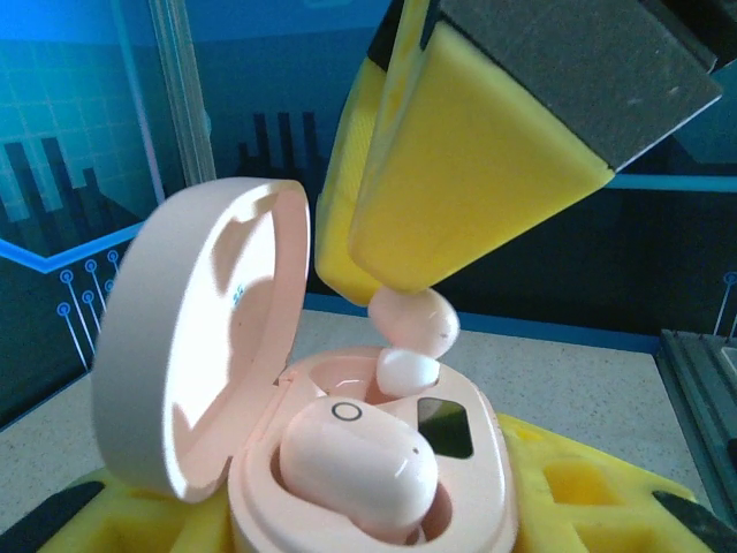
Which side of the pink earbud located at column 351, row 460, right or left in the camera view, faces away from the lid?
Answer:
Right
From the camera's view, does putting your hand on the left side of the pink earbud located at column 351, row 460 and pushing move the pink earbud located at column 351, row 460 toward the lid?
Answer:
No
